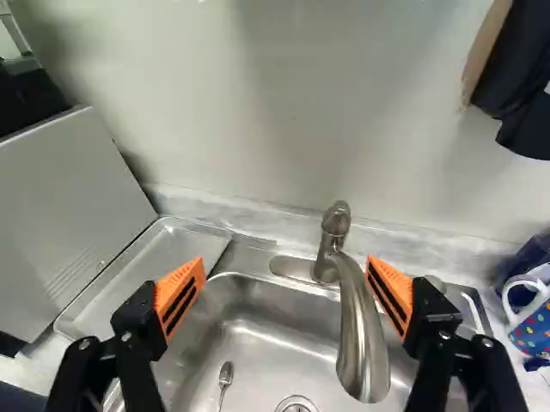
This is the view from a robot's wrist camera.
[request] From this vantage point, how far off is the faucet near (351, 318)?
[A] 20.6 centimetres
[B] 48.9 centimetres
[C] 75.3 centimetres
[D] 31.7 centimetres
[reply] [A]
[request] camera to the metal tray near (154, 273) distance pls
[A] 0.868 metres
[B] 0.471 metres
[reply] [B]
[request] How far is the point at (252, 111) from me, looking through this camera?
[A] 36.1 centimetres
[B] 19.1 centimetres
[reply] [A]
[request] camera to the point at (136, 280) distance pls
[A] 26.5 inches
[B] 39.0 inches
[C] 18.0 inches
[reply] [C]
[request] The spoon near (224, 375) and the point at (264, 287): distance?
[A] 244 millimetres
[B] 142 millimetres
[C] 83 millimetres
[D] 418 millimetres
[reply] [A]
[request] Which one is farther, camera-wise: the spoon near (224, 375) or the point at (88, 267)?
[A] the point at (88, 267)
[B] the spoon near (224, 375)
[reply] [B]
